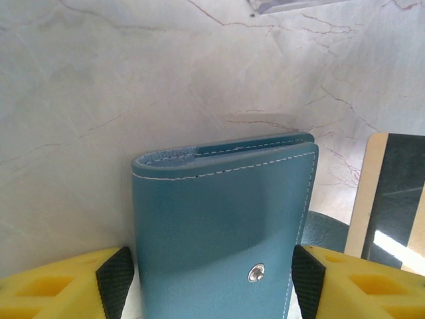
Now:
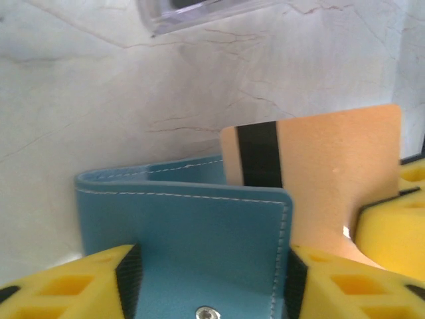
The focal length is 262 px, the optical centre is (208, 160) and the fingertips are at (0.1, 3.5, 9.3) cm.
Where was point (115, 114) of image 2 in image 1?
[200, 98]
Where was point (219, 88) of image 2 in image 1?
[303, 82]
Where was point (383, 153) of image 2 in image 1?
out of view
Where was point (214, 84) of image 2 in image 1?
[299, 78]
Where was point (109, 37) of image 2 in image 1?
[210, 10]
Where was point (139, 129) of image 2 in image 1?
[219, 118]
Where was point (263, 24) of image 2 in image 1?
[360, 16]
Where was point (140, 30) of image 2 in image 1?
[241, 7]
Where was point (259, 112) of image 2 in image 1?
[335, 114]
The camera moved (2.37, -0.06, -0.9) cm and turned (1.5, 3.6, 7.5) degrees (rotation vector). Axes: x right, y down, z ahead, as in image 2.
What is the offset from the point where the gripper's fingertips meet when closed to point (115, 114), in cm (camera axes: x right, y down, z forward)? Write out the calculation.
Same point in image 1: (200, 98)
Lens distortion: small
With the camera's turn undone = (200, 98) rotated by (-1.5, -3.6, -7.5) degrees = (176, 108)
Shift in x = 176 − 115 = 61 px
Pixels from centre = 176 − 208 = -32 px
Depth = (focal length × move right − pixels from centre × move ahead) / shift = (262 × 2.37 − (-32) × (-0.9)) / 61 = (620.94 − 28.8) / 61 = 592.14 / 61 = 9.7 cm
Right of the camera = (x − centre x) × depth / focal length = (115 − 208) × 9.7 / 262 = -3.4 cm
Down from the camera = (y − centre y) × depth / focal length = (114 − 160) × 9.7 / 262 = -1.7 cm
Offset = (right, down, depth) − fingertips = (-3.4, -1.7, 9.7) − (0.1, 3.5, 9.3) = (-3.5, -5.2, 0.4) cm
Between the fingers? no
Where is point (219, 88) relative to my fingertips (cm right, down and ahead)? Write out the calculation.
Same point in image 1: (303, 82)
Lens distortion: small
With the camera's turn undone = (303, 82) rotated by (-1.5, -3.6, -7.5) degrees = (274, 80)
Shift in x = 274 − 219 = 55 px
Pixels from centre = 274 − 208 = 66 px
Depth = (focal length × move right − pixels from centre × move ahead) / shift = (262 × 2.37 − 66 × (-0.9)) / 55 = (620.94 − (-59.4)) / 55 = 680.34 / 55 = 12.4 cm
Right of the camera = (x − centre x) × depth / focal length = (219 − 208) × 12.4 / 262 = 0.5 cm
Down from the camera = (y − centre y) × depth / focal length = (88 − 160) × 12.4 / 262 = -3.4 cm
Offset = (right, down, depth) − fingertips = (0.5, -3.4, 12.4) − (0.1, 3.5, 9.3) = (0.4, -6.9, 3.1) cm
Between the fingers? no
